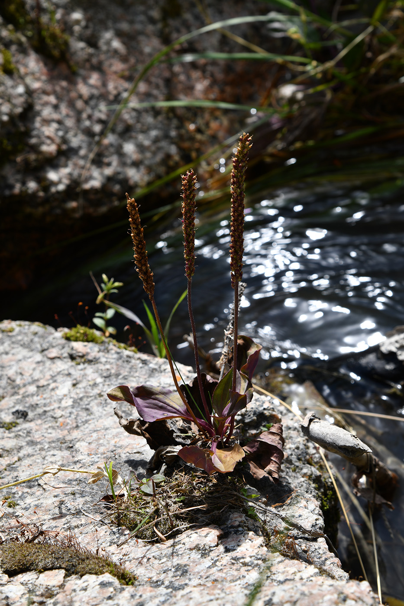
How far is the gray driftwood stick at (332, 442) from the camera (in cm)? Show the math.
Endpoints: (301, 423), (368, 460)
Actual span ≈ 3.8 cm
Apparent span = √((368 − 301)² + (460 − 423)²) = 77 px
Focal length ≈ 1050 px
Distance = focal length × actual span ÷ apparent span = 1050 × 3.8 ÷ 77 = 51.8 cm
